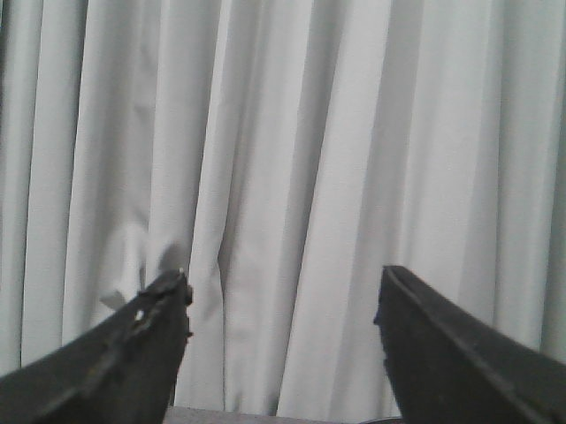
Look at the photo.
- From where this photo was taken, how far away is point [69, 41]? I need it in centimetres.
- Around 67.7 cm.
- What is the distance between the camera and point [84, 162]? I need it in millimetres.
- About 668 mm from the camera.
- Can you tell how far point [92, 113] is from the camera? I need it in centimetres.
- About 67.2 cm.
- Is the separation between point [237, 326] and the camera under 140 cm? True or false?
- True
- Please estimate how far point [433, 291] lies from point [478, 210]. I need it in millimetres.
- I'd say 632 mm.
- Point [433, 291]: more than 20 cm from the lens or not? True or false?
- False
